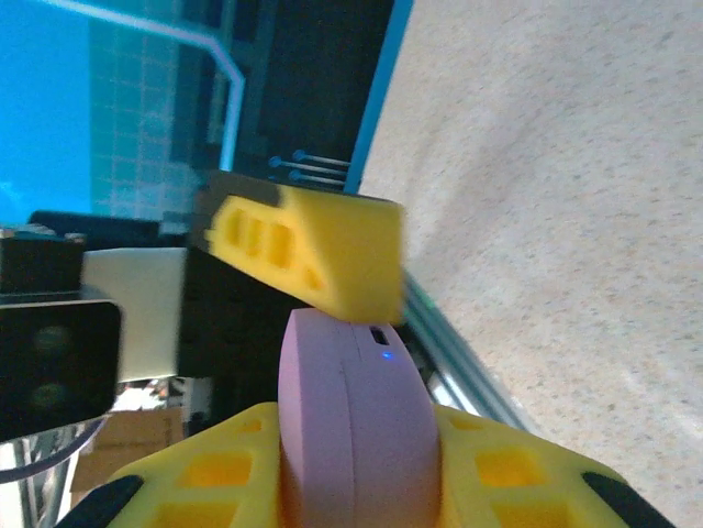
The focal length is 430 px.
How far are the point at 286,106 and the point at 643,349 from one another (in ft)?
1.982

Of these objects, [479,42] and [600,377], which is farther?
[479,42]

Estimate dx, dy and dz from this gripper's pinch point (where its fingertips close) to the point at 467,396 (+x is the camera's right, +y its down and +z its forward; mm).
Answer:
(116, 97, 349)

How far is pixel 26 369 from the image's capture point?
12.3cm

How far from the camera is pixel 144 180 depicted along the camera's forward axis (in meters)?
0.688

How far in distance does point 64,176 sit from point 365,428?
745mm

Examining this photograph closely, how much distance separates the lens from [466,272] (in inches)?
18.04

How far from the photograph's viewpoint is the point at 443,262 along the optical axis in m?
0.496

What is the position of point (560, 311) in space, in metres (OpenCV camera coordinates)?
(0.169, 0.035, 0.348)

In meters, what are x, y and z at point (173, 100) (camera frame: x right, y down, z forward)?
(-0.271, -0.252, 0.643)

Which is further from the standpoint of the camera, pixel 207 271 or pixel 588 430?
pixel 588 430

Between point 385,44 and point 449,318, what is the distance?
18.60 inches

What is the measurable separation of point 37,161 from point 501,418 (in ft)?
2.321

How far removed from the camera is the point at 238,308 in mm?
165

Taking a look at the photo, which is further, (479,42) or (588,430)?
(479,42)

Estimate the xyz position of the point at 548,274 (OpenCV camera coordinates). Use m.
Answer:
(0.165, 0.005, 0.360)

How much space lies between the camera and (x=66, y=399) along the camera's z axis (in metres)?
0.131

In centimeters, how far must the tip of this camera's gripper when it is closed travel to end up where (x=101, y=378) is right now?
9.3

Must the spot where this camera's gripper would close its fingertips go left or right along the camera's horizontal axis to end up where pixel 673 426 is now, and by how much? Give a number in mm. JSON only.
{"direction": "right", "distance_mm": 200}

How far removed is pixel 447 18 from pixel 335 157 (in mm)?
311

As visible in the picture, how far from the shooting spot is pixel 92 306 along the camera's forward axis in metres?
0.132

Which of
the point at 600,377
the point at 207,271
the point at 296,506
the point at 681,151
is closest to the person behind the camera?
the point at 296,506

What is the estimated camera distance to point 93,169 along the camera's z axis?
656 millimetres

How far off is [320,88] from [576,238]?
0.509 meters

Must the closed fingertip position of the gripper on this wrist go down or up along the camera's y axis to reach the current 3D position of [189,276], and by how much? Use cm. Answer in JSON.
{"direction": "up", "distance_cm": 3.2}

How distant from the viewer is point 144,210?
2.335 ft

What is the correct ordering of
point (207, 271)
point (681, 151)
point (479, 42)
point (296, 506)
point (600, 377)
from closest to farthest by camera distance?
point (296, 506) → point (207, 271) → point (681, 151) → point (600, 377) → point (479, 42)
